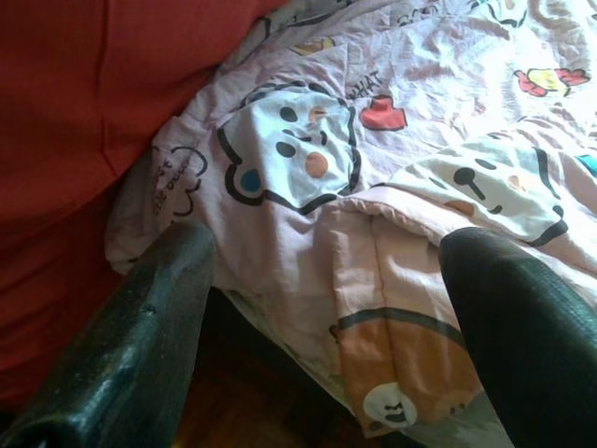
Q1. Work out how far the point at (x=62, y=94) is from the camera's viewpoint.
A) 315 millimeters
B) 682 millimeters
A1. A) 315 millimeters

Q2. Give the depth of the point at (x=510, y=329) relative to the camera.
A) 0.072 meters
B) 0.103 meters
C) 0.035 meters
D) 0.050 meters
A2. A) 0.072 meters

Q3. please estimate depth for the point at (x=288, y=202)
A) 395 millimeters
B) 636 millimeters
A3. A) 395 millimeters

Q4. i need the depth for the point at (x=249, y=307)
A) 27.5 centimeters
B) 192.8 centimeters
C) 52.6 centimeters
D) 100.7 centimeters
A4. C) 52.6 centimeters

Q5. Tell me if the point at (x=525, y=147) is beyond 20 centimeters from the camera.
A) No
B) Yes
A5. B) Yes

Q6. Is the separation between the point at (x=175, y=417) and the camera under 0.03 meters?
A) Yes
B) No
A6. B) No

